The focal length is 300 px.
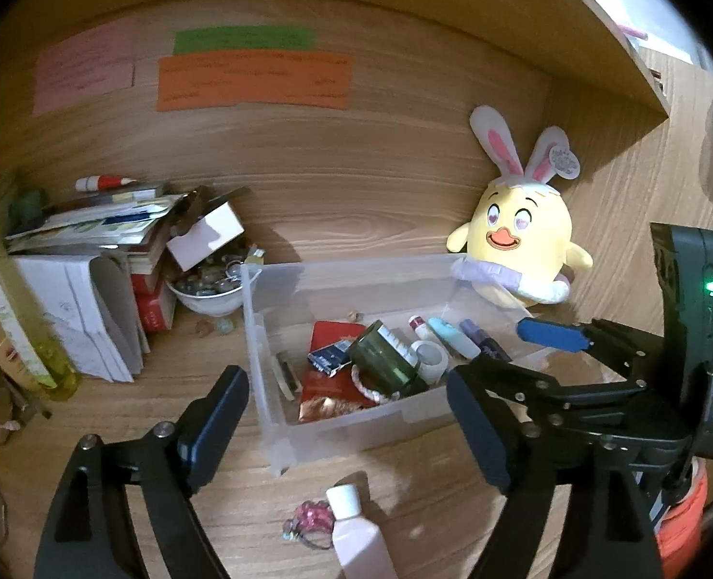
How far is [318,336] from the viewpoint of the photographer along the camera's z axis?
29.2cm

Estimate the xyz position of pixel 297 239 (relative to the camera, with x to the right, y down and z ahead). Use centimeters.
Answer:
(-7.3, -6.3, 36.4)

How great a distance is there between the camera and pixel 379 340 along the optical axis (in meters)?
0.228

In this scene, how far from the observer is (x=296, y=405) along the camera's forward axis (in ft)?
0.735

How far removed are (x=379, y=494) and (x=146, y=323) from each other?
0.849 ft

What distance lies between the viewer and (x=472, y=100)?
31.4cm

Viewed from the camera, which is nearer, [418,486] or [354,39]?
[418,486]

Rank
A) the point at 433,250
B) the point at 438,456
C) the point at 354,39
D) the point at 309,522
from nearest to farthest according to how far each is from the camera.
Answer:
1. the point at 309,522
2. the point at 438,456
3. the point at 354,39
4. the point at 433,250

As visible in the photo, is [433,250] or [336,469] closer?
[336,469]

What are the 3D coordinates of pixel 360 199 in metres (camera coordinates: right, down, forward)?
(0.005, -0.113, 0.362)

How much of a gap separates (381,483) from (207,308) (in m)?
0.220

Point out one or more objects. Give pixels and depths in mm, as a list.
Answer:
- white cap (344, 501): 158 mm
- small pink trinket (310, 521): 154 mm

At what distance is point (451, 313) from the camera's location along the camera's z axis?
362 mm

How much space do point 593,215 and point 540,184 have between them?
97 millimetres

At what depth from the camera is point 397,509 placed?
0.564ft

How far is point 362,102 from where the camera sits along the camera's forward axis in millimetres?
285

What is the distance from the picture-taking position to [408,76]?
27.8 centimetres

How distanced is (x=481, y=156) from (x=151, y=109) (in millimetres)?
425
